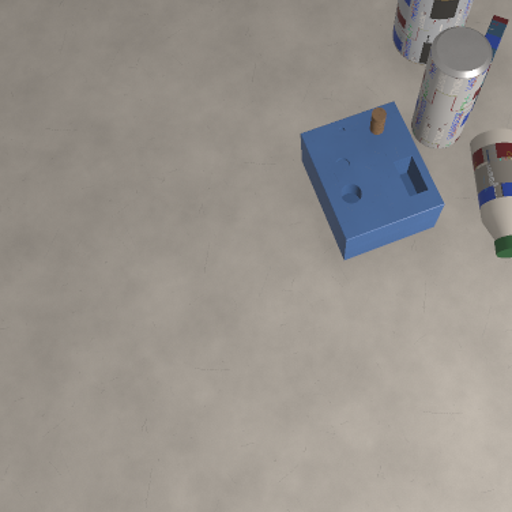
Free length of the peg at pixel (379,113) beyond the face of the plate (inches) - 1.0 in
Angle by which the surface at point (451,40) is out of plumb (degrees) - 90°
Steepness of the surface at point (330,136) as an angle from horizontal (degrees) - 0°
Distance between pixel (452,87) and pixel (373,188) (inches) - 4.4 in
